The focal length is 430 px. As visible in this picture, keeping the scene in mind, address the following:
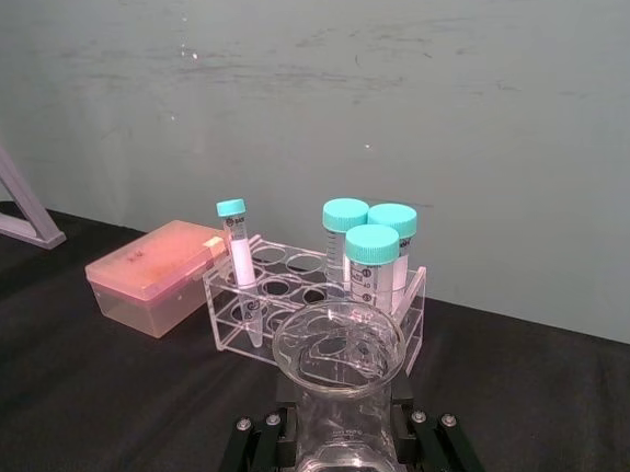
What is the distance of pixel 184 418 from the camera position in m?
0.304

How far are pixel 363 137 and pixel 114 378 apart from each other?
1.580ft

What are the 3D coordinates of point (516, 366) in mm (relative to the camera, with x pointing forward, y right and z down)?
(328, 153, 99)

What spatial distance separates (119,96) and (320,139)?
18.07 inches

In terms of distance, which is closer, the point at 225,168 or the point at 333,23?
the point at 333,23

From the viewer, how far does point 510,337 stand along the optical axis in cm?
35.3

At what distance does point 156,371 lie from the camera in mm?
344

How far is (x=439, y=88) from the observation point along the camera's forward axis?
58.4 cm

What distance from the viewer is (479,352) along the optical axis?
0.343 m

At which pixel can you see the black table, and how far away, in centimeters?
(59, 404), 31.8 centimeters

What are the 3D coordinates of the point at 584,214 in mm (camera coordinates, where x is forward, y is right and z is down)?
(572, 358, -29)

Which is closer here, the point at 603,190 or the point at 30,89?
the point at 603,190

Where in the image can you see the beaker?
(339,389)

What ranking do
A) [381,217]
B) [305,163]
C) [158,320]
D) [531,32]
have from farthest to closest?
[305,163] → [531,32] → [158,320] → [381,217]

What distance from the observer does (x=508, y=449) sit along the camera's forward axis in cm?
27.4

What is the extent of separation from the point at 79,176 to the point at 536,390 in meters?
1.092

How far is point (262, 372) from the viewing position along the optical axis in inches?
13.29

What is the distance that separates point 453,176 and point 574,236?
0.594 feet

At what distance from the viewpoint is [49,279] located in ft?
1.558
